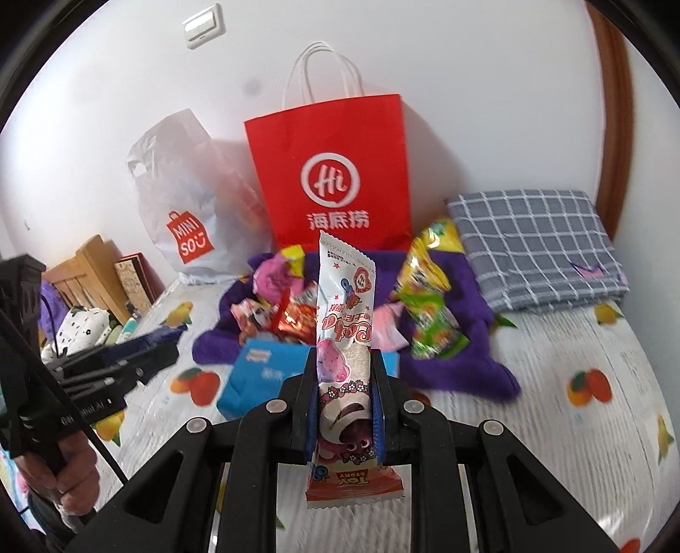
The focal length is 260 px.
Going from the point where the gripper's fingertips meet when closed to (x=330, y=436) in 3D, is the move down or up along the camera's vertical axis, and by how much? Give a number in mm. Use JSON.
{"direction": "down", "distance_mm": 18}

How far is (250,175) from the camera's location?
461mm

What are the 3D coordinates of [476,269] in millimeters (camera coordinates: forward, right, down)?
(330, 181, -27)

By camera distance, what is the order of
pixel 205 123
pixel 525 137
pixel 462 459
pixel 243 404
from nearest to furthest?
pixel 462 459 < pixel 243 404 < pixel 525 137 < pixel 205 123

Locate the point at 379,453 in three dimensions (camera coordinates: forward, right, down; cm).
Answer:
(6.9, 1.0, 5.0)

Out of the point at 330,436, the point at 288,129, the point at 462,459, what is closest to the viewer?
the point at 462,459

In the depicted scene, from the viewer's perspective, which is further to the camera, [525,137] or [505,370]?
[525,137]

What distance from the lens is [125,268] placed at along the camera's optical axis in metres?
0.640

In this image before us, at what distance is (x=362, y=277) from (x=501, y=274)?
0.928ft

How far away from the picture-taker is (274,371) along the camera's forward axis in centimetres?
22.1

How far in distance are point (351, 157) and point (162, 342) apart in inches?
12.24

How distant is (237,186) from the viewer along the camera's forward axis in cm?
40.4

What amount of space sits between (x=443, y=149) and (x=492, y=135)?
0.328 ft

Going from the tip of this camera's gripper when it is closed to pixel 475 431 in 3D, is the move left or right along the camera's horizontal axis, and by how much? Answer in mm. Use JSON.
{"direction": "right", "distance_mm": 42}

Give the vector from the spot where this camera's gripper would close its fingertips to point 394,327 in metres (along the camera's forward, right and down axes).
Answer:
(0.159, 0.054, 0.007)

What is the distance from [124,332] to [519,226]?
1.121 m

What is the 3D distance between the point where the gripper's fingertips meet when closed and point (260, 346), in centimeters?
15.0

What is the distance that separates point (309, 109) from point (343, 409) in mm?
350

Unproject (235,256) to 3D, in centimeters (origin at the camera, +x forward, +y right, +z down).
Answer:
(43.0, -19.3, -5.8)

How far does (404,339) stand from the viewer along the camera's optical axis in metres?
0.280

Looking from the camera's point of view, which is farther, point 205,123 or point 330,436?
point 205,123

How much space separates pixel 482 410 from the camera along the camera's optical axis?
0.215 m

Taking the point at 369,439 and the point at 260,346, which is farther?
the point at 260,346

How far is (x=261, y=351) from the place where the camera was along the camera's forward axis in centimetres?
24.3

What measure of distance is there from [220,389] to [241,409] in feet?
0.341

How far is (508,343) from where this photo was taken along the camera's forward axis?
0.886ft

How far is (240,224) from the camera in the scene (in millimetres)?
410
